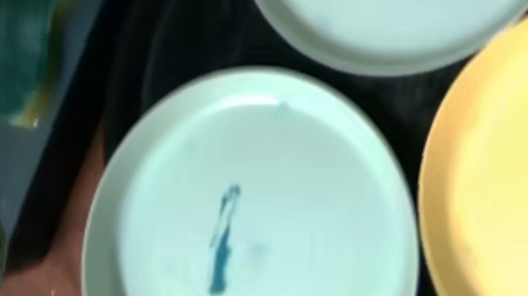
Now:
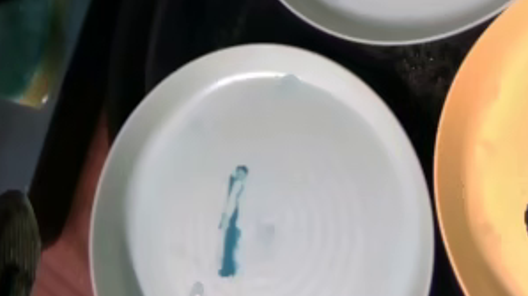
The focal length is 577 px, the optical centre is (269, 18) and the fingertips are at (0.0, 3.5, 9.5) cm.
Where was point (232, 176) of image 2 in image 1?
[225, 196]
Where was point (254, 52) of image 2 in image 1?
[250, 75]
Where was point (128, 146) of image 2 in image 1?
[124, 163]
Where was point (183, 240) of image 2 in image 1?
[174, 257]
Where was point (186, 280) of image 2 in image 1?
out of view
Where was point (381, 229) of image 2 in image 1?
[367, 251]
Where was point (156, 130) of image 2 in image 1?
[152, 149]
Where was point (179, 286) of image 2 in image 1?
out of view
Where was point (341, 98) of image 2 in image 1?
[331, 125]
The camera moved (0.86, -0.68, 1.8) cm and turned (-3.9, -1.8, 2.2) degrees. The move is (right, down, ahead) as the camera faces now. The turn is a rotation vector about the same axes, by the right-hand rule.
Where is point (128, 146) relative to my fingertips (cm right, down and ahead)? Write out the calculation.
In image 1: (124, 163)
Lens distortion: small
Without the rotation = (124, 163) rotated by (3.9, 1.8, -2.2) degrees = (150, 126)
Disparity in x = 150 - 128 = 22 px
Pixels from centre = 150 - 269 = -119 px
Depth = (focal length * move right - pixels from centre * move ahead) / disparity = (577 * 0.86 - (-119) * 1.8) / 22 = (496.22 - (-214.2)) / 22 = 710.42 / 22 = 32.3 cm
Right of the camera = (x - centre x) * depth / focal length = (128 - 269) * 32.3 / 577 = -7.9 cm
Down from the camera = (y - centre y) * depth / focal length = (146 - 18) * 32.3 / 577 = 7.2 cm
Offset = (right, down, depth) - fingertips = (-7.9, 7.2, 32.3) - (0.0, 3.5, 9.5) = (-7.9, 3.7, 22.8) cm
Would the fingertips close on that exact spot? no
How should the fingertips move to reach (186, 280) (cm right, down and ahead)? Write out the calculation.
In image 1: out of view, so can't triangulate
Depth: about 31.1 cm
Right of the camera = (x - centre x) * depth / focal length = (186 - 269) * 31.1 / 577 = -4.5 cm
Down from the camera = (y - centre y) * depth / focal length = (280 - 18) * 31.1 / 577 = 14.1 cm
Offset = (right, down, depth) - fingertips = (-4.5, 14.1, 31.1) - (0.0, 3.5, 9.5) = (-4.5, 10.6, 21.6) cm
Would the fingertips close on that exact spot? no
